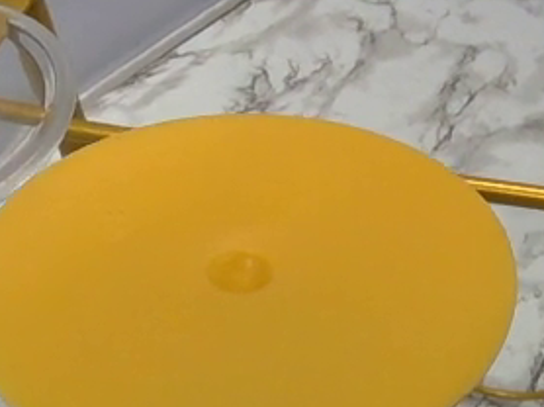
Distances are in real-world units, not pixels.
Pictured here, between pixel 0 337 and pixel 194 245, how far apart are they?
27 millimetres

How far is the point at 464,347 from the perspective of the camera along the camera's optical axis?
0.292 feet

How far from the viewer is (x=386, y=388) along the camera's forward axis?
0.279ft

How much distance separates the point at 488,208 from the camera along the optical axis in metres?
0.109

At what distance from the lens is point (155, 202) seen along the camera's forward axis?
111mm

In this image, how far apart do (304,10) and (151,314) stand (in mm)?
631

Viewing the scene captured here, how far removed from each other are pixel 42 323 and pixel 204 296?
20 millimetres

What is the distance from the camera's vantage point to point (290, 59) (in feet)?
2.154

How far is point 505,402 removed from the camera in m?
0.456

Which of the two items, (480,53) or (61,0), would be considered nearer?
(61,0)

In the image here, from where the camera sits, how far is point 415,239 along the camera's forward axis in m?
0.104

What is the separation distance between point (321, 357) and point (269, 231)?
2.3 cm

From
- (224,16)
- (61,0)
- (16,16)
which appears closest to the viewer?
(16,16)

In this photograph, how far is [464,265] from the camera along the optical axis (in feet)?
0.327

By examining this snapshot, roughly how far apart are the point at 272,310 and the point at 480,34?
0.620m

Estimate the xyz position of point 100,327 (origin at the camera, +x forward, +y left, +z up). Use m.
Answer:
(0.094, 0.021, -0.015)

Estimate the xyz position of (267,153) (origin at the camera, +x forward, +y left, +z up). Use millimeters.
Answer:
(120, 1, 8)

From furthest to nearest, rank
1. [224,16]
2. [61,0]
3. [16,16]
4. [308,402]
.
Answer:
[224,16]
[61,0]
[16,16]
[308,402]

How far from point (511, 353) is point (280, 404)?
42.7 centimetres

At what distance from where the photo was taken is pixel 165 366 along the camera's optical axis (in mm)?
89

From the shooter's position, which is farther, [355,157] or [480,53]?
[480,53]

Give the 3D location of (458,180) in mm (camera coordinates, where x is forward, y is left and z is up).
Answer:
(114, -28, 3)
